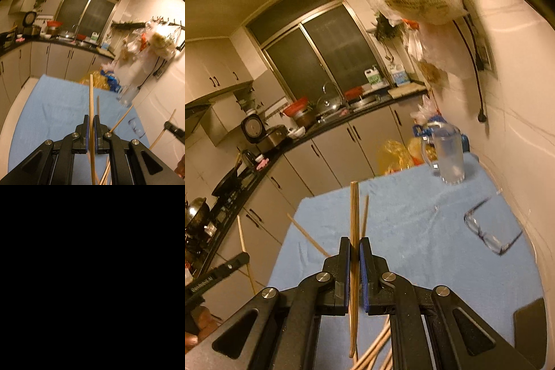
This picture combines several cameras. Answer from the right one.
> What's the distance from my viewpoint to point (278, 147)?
1.50 m.
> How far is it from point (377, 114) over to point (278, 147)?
0.98 m.
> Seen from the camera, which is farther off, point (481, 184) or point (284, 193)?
Point (284, 193).
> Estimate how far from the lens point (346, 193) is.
0.63 m.
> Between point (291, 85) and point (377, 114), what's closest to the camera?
Point (377, 114).
